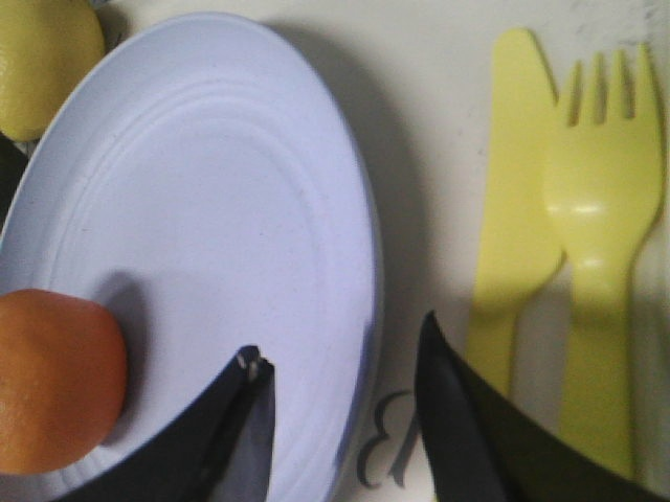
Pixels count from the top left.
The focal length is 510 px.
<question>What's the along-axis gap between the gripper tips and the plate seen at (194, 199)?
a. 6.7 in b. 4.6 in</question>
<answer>b. 4.6 in</answer>
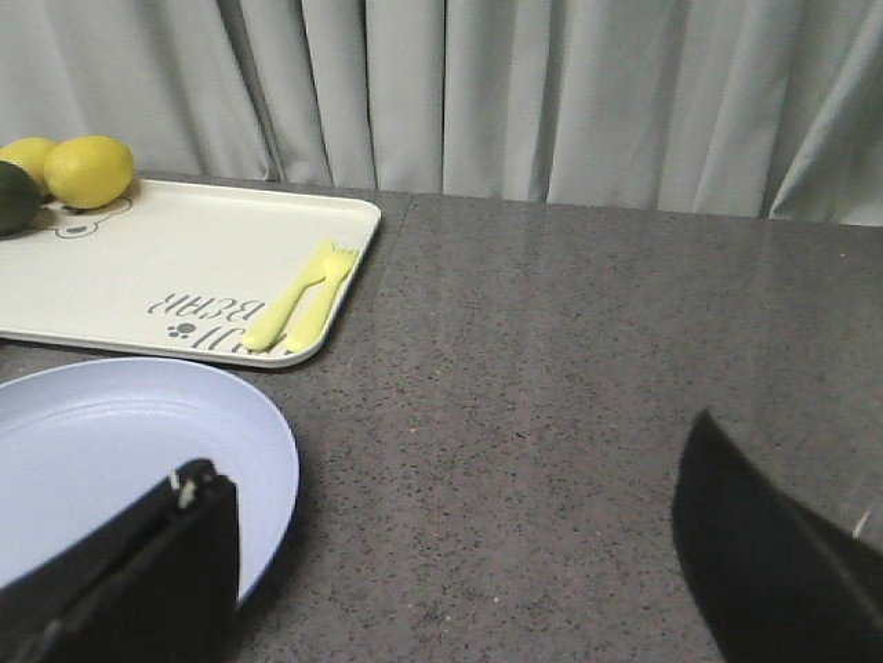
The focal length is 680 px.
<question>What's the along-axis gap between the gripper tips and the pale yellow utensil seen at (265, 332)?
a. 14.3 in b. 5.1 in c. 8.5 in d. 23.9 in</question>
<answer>a. 14.3 in</answer>
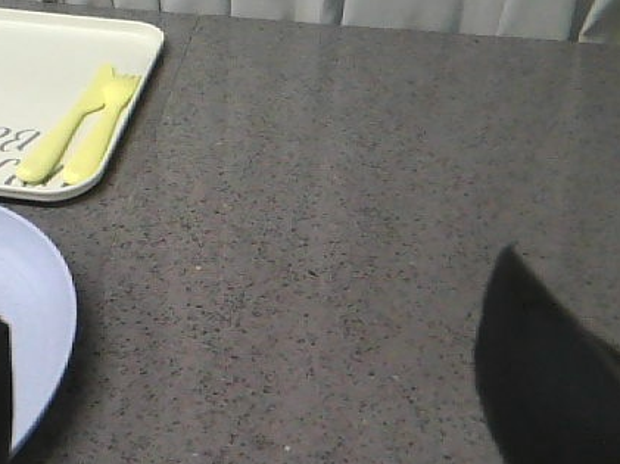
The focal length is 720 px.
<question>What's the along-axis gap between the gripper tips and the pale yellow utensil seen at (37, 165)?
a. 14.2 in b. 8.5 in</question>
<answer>a. 14.2 in</answer>
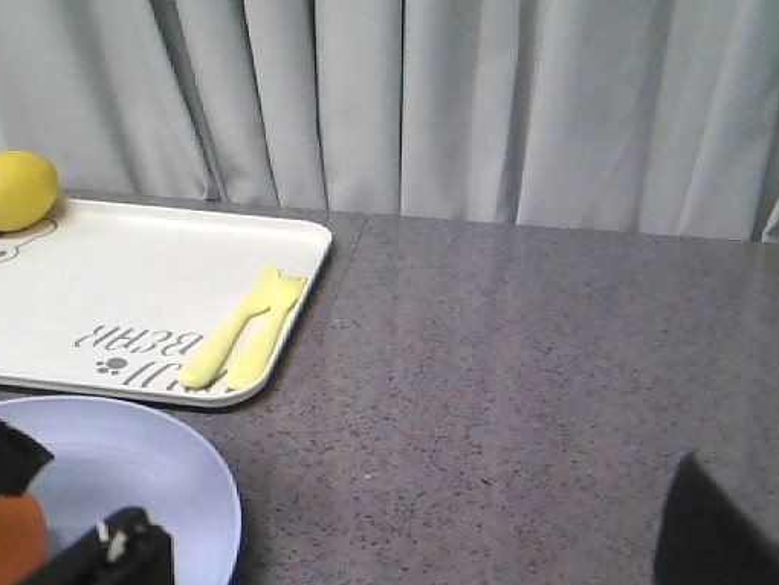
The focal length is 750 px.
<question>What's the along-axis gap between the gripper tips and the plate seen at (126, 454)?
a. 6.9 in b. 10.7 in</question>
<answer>b. 10.7 in</answer>
